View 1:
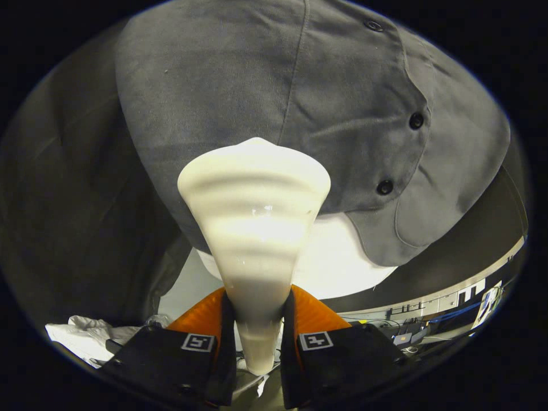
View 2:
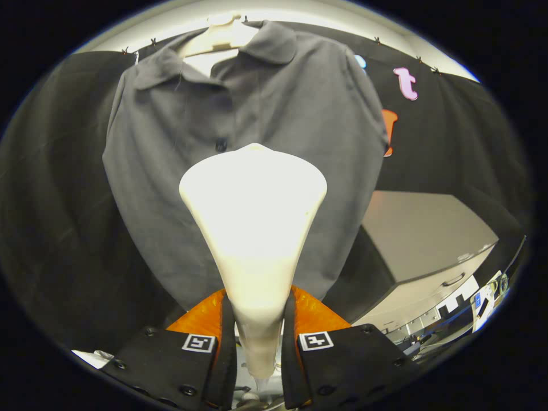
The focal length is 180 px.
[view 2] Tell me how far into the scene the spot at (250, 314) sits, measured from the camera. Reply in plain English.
From where the picture was taken, the spot at (250, 314) is about 4.2 inches away.

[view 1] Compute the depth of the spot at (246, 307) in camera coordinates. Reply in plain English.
The image puts the spot at (246, 307) at a depth of 4.3 inches.

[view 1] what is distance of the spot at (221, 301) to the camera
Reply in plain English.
Seen from the camera, the spot at (221, 301) lies at a depth of 4.5 inches.

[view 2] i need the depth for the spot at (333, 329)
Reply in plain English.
From where the picture was taken, the spot at (333, 329) is about 3.0 inches away.

